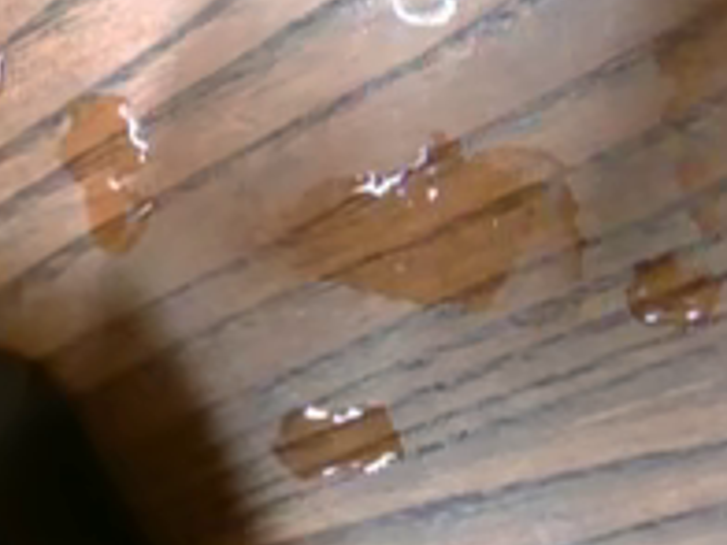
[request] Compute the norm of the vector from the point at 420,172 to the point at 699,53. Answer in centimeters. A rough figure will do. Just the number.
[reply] 4
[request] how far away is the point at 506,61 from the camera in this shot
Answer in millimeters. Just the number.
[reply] 153
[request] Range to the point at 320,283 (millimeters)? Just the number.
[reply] 166
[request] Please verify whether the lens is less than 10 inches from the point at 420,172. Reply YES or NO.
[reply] YES.
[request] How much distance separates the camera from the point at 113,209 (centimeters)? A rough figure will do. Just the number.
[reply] 17
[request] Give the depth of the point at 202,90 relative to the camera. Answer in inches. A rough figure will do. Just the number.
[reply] 6
